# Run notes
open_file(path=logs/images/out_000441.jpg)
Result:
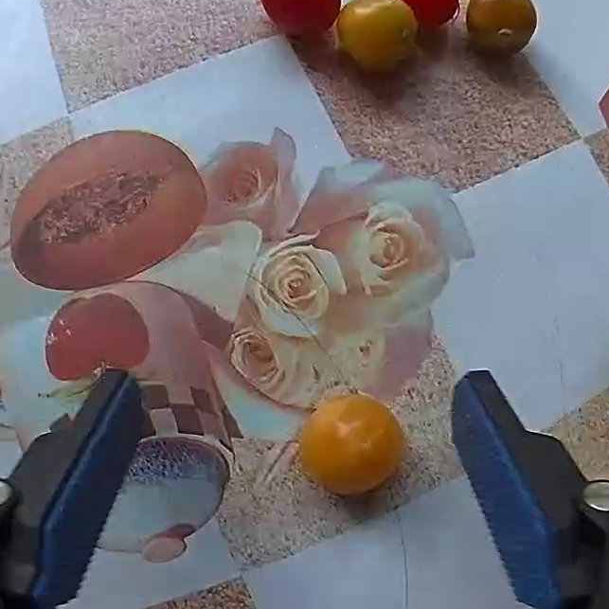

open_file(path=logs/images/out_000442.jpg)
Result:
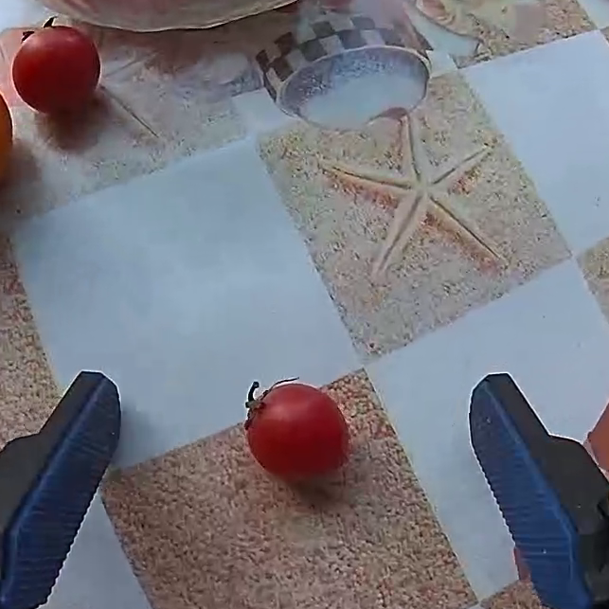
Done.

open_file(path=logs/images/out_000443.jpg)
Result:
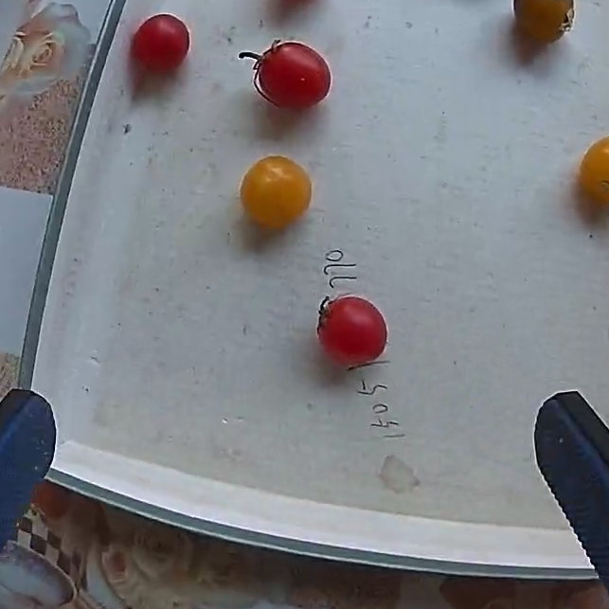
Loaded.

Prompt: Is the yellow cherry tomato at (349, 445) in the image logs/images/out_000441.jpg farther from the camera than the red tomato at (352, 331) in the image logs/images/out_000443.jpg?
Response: Nope

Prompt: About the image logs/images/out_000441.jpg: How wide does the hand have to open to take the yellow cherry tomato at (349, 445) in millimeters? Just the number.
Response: 23

